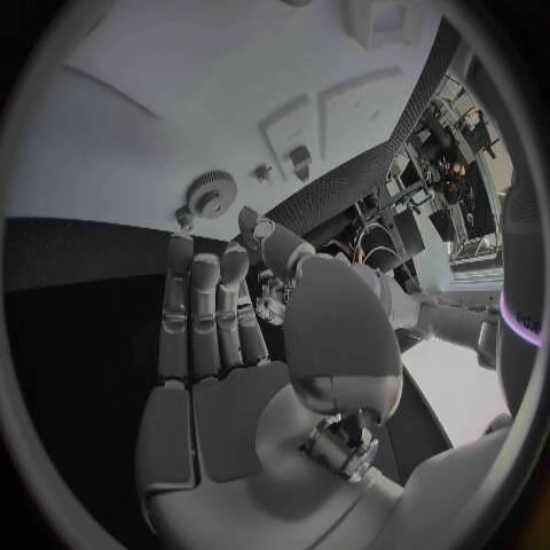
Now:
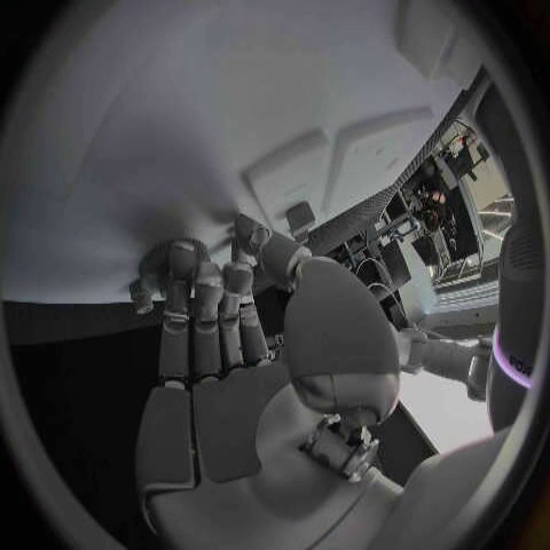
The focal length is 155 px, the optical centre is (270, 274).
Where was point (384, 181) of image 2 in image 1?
[377, 135]
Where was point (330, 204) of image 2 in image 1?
[326, 152]
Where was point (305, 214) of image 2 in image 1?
[303, 153]
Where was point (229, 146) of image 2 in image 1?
[249, 106]
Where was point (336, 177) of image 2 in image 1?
[324, 126]
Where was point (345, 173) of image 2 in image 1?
[332, 123]
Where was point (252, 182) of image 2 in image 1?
[264, 129]
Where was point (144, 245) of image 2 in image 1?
[193, 171]
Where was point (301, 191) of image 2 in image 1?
[299, 137]
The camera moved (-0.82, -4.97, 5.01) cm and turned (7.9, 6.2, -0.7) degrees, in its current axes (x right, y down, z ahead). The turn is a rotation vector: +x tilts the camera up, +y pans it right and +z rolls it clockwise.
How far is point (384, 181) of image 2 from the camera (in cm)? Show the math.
In image 1: (377, 135)
Lens distortion: too large to triangulate
Estimated depth ~ 17.6 cm
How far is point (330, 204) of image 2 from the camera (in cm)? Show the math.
In image 1: (326, 152)
Lens distortion: too large to triangulate
Estimated depth ~ 17.2 cm
